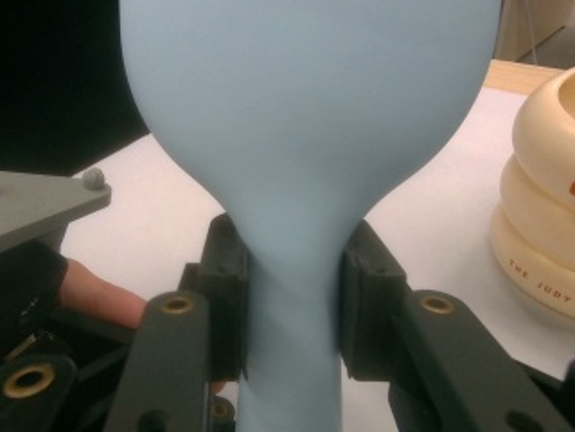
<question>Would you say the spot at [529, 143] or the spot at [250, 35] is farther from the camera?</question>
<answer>the spot at [529, 143]</answer>
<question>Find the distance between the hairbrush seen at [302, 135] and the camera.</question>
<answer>7.4 centimetres</answer>
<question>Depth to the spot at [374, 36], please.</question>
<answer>6.8 centimetres</answer>
